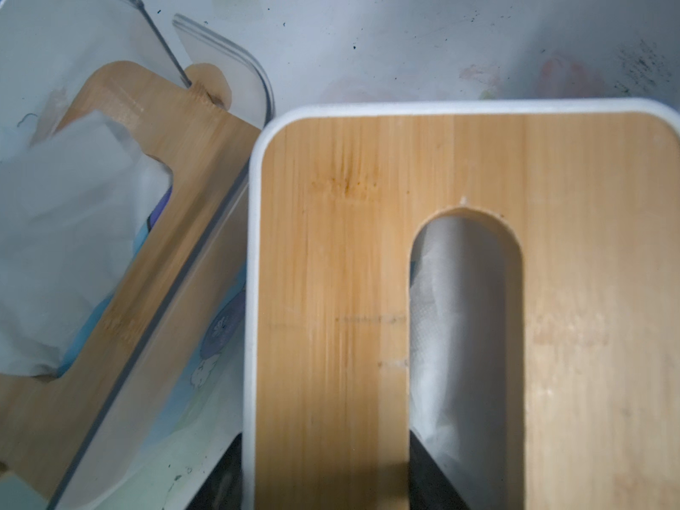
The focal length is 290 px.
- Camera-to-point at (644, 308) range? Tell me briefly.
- 7.9 cm, roughly.
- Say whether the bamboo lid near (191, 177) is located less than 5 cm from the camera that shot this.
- nope
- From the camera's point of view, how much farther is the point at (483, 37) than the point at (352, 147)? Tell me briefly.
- 13.7 cm.
